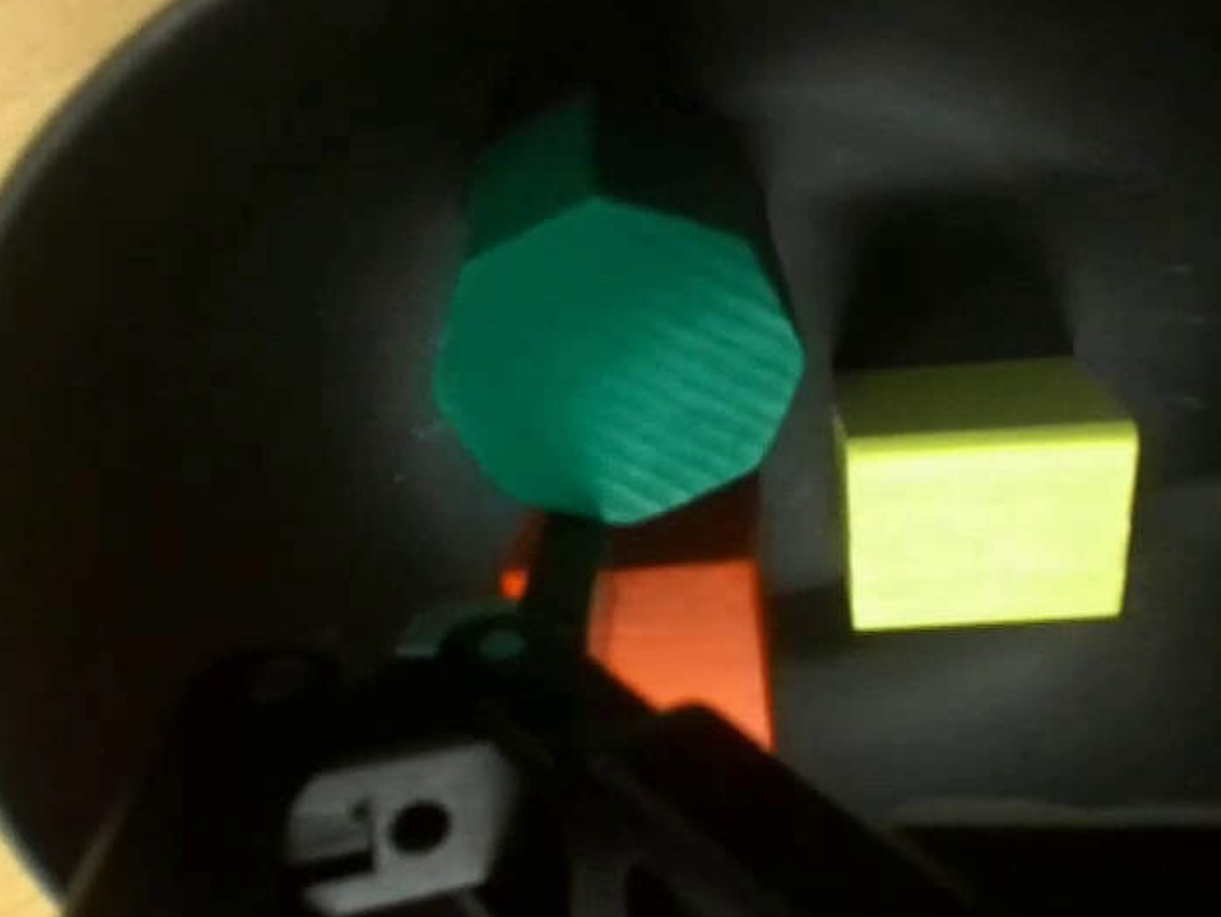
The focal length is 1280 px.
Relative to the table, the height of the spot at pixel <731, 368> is 0.050 m.
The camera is 0.157 m above the table.
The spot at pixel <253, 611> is 0.031 m above the table.
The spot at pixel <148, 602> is 0.042 m above the table.
